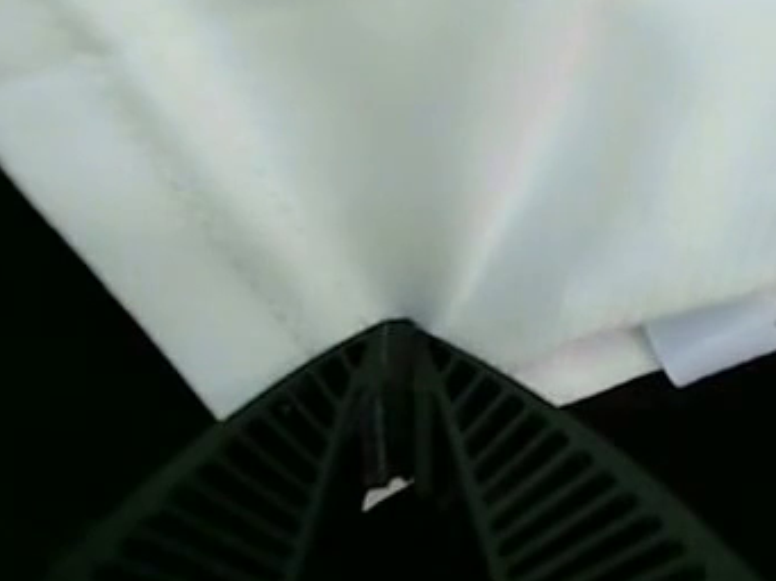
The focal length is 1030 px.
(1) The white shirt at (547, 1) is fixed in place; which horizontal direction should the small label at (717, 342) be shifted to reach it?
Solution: left
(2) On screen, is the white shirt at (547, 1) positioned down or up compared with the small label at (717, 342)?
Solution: up
